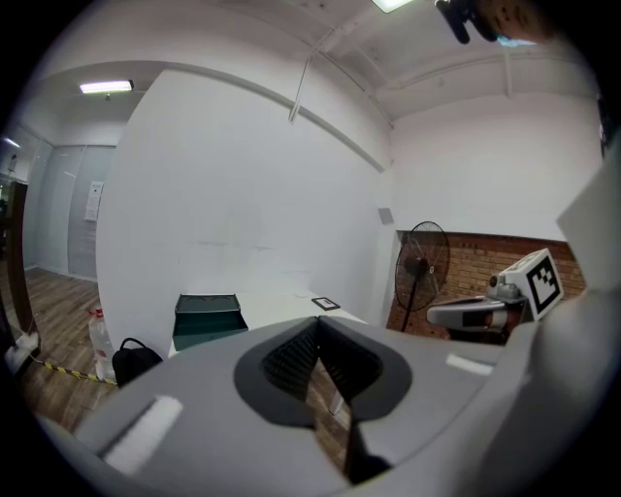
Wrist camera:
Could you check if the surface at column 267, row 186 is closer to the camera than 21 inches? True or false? false
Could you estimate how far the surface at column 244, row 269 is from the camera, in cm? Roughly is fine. 81 centimeters
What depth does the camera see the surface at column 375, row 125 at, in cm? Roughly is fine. 142 centimeters
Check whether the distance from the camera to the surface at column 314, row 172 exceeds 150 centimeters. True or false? false
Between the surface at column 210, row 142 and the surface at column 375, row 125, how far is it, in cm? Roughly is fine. 184 centimeters
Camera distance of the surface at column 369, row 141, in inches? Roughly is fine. 53 inches
